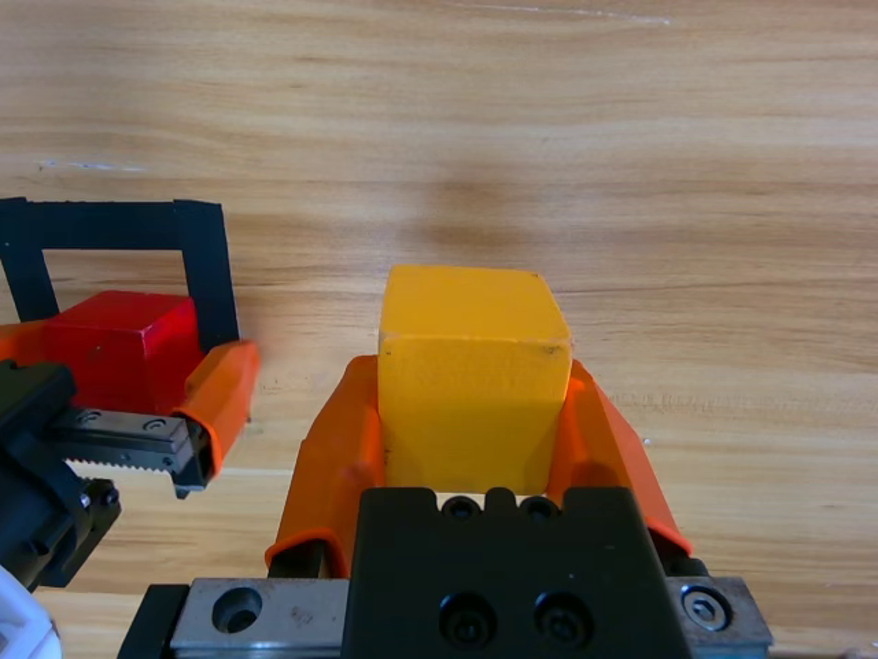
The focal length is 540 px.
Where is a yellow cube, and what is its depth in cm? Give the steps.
Pixel: (473, 342)
Edge pixels: (379, 376), (566, 384)
Span in the image = √((566 − 379)² + (384 − 376)²) = 187 px
Physical span ≈ 4.0 cm
Distance = focal length × physical span ÷ span in the image = 540 × 4.0 ÷ 187 = 11.6 cm
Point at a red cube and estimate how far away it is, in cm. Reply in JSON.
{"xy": [129, 346], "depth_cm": 19.8}
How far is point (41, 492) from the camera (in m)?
0.153
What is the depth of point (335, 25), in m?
0.189
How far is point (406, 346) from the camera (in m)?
0.110
